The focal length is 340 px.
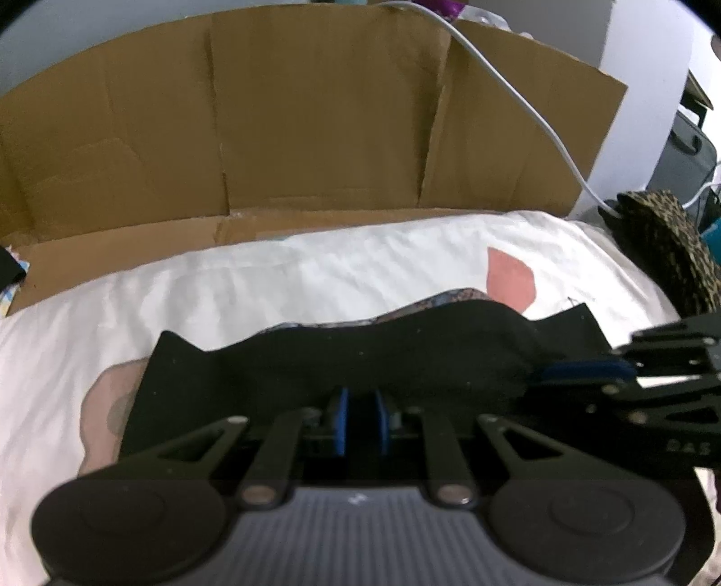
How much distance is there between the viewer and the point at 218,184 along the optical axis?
0.961ft

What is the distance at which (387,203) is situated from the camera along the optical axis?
1.099 ft

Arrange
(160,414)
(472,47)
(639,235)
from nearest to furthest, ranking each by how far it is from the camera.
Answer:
(160,414) < (472,47) < (639,235)

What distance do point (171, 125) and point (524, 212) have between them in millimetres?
363

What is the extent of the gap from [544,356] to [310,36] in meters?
0.30

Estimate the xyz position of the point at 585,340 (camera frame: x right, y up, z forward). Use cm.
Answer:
(16.2, -1.7, 19.8)

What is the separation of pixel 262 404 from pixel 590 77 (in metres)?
0.40

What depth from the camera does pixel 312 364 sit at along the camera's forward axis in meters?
0.16

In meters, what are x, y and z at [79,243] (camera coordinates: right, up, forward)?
(-0.324, 0.085, 0.279)

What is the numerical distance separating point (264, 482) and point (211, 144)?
30.4cm

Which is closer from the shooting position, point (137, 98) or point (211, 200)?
point (137, 98)

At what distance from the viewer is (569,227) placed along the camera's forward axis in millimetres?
287

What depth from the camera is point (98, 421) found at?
0.468 ft

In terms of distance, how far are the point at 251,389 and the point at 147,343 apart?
0.293ft

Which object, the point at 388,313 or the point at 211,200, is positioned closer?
the point at 388,313

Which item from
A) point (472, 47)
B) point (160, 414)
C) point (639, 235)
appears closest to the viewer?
point (160, 414)

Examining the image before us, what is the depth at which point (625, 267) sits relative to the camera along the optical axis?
0.884ft

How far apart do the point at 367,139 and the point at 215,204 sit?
6.51 inches

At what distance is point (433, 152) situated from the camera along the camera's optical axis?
0.29m

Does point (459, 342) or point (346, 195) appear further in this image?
point (346, 195)

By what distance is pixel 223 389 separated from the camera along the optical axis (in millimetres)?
153

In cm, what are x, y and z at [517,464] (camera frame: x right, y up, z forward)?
(3.7, -3.4, 6.5)

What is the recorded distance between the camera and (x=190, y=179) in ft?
0.93
